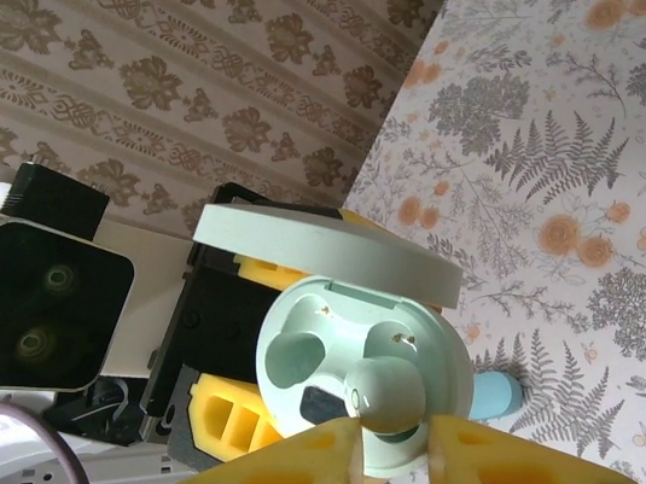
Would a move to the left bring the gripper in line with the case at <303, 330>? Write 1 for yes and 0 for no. 1
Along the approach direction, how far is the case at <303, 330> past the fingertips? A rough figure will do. 0.03 m
